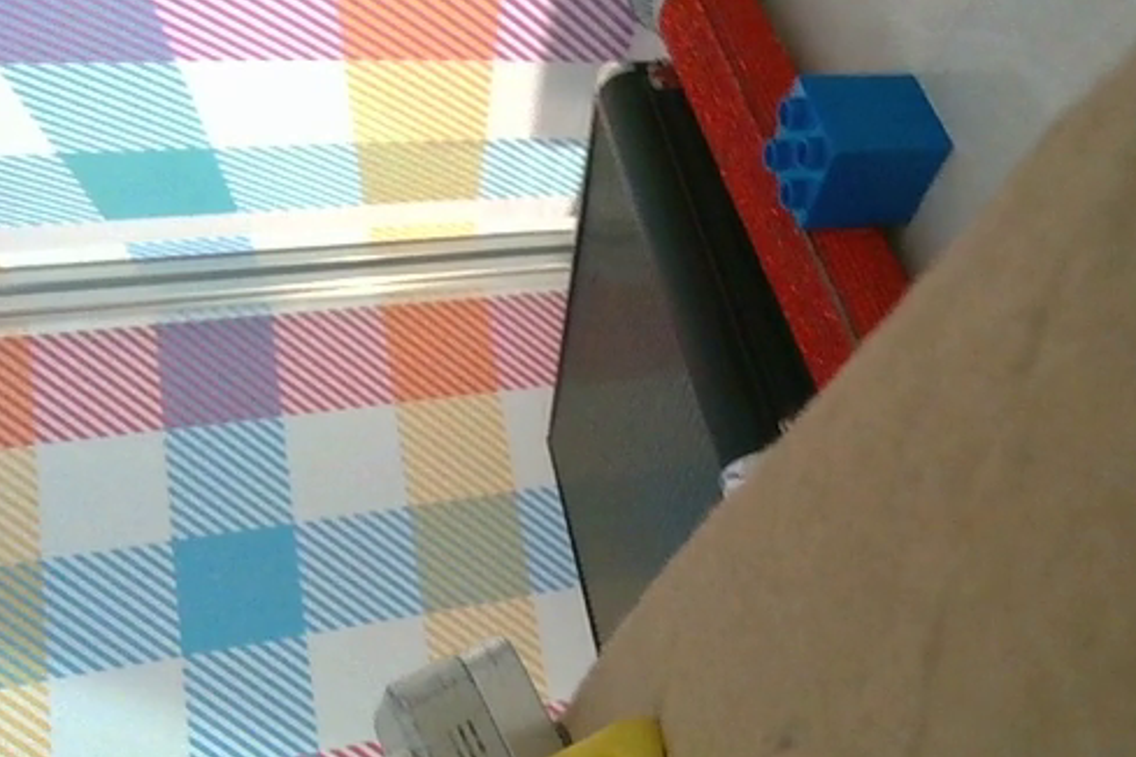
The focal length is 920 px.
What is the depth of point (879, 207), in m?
0.274
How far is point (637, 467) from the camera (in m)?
0.383
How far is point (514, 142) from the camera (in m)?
0.644
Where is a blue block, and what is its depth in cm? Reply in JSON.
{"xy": [860, 142], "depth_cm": 25.3}
